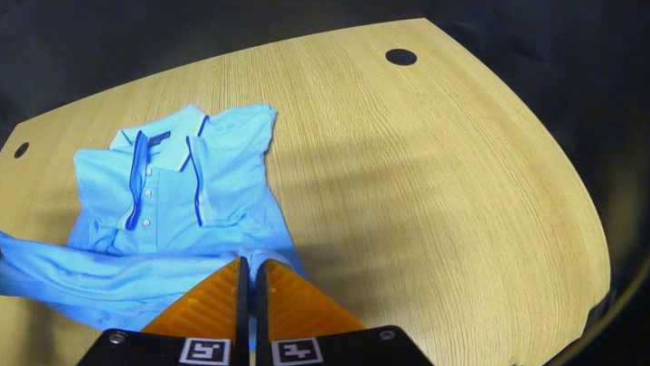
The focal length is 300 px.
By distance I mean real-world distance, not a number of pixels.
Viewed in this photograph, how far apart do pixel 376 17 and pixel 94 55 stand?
55.1cm

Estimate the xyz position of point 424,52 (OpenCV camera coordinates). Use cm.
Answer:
(18.2, -23.3, 42.7)

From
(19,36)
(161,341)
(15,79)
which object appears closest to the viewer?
(161,341)

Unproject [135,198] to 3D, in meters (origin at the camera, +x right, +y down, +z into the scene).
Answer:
(-0.217, 0.029, 0.287)

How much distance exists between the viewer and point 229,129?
35.1 centimetres

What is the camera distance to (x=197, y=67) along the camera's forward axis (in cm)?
45.9

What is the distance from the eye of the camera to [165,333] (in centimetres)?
7.6

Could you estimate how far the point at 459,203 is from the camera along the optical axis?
0.280m

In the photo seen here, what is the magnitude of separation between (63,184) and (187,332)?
0.425 meters

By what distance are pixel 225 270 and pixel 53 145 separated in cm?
52.9

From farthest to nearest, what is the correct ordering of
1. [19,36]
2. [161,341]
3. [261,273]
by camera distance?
1. [19,36]
2. [261,273]
3. [161,341]

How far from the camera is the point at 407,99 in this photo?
368mm

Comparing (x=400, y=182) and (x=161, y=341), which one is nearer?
(x=161, y=341)

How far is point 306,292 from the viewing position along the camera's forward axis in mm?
118

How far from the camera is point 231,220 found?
0.275 metres

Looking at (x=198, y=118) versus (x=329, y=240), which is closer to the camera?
(x=329, y=240)

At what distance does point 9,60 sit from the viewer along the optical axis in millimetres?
269

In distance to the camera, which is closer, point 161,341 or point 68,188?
point 161,341

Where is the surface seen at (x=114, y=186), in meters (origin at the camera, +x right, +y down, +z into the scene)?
(-0.261, 0.016, 0.297)

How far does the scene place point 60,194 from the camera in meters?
0.304

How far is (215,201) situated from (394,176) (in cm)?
19.0

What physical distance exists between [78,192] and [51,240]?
0.312 ft

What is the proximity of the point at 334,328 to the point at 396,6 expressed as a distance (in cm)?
55.2
